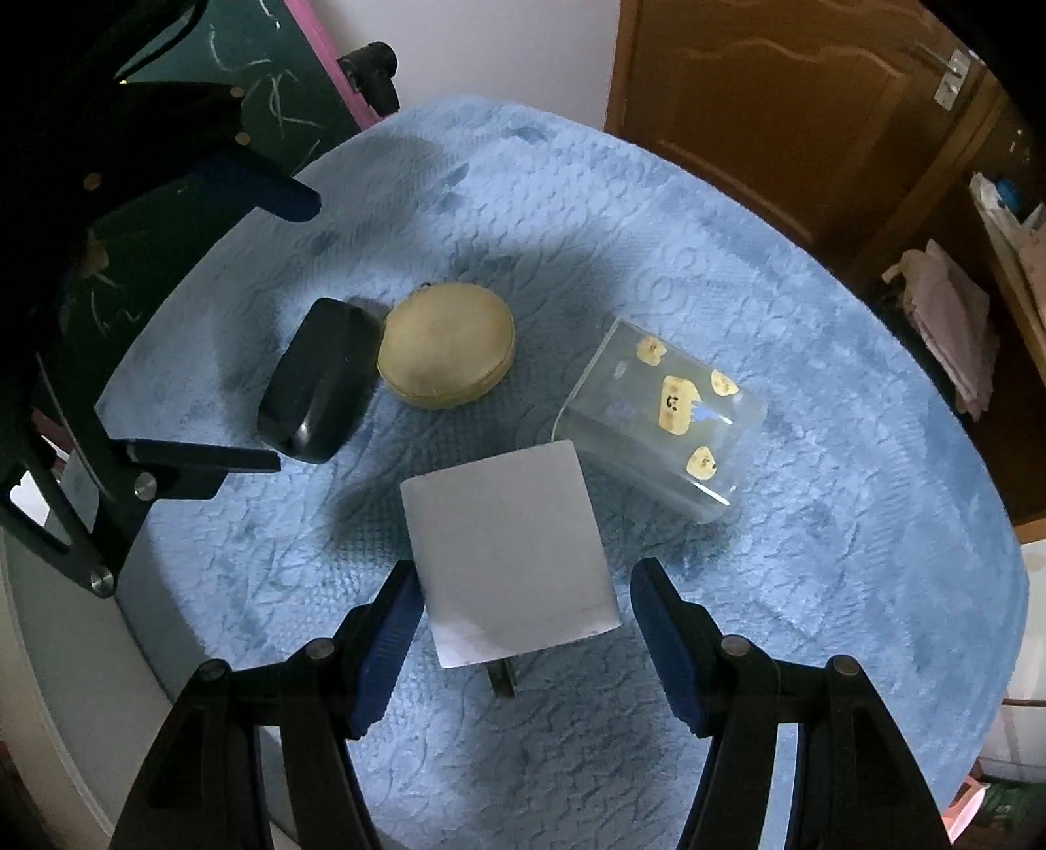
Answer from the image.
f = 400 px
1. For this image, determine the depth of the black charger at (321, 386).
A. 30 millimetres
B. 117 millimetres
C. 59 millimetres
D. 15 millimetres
B
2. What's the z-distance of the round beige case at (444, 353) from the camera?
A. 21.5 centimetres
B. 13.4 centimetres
B
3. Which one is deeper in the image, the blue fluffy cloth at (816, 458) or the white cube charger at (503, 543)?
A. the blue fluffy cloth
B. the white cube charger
A
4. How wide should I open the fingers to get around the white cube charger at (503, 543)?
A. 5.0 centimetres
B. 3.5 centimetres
A
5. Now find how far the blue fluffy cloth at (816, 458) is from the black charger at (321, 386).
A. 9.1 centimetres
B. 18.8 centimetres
B
